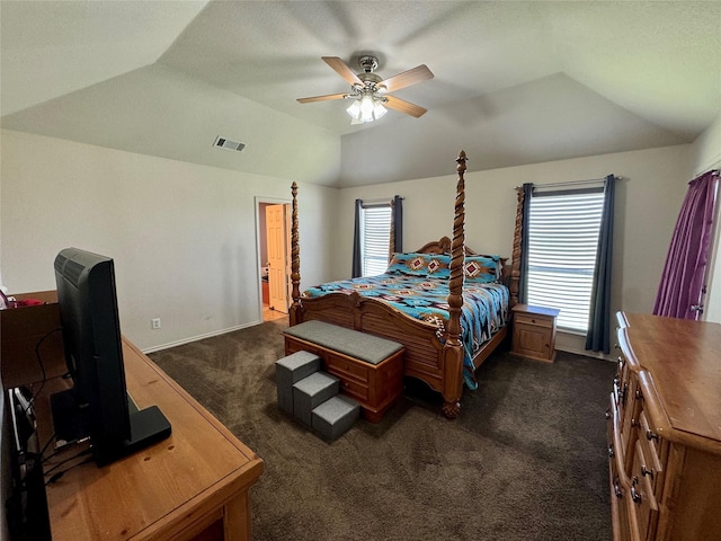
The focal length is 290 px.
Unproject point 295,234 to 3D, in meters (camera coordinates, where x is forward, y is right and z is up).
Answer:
(3.51, -0.77, 0.42)

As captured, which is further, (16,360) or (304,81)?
(304,81)

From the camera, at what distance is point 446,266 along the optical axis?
4.16m

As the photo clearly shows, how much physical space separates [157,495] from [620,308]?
14.4 feet

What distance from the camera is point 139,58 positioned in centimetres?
227

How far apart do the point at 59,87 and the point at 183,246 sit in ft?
6.12

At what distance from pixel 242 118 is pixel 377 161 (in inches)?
81.0

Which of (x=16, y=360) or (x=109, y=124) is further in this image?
(x=109, y=124)

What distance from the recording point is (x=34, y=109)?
256 centimetres

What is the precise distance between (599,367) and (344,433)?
297 centimetres

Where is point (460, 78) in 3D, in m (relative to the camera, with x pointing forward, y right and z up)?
(2.71, 0.92, 1.76)

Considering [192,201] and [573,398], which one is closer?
[573,398]

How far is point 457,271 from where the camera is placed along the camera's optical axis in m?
2.28

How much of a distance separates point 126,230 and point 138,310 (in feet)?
3.07

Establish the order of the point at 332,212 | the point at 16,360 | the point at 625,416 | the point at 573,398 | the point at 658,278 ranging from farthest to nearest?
the point at 332,212, the point at 658,278, the point at 573,398, the point at 625,416, the point at 16,360

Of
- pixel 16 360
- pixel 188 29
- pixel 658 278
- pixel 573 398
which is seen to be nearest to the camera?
pixel 16 360

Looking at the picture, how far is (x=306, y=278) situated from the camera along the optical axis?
5480mm

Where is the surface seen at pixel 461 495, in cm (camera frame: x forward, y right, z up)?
(167, 57, -128)

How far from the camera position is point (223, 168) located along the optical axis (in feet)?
13.4

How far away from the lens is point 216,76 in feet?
8.82

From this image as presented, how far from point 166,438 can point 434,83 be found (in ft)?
10.7

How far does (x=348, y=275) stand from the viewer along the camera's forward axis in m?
5.88

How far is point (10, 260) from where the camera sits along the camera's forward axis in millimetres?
2689
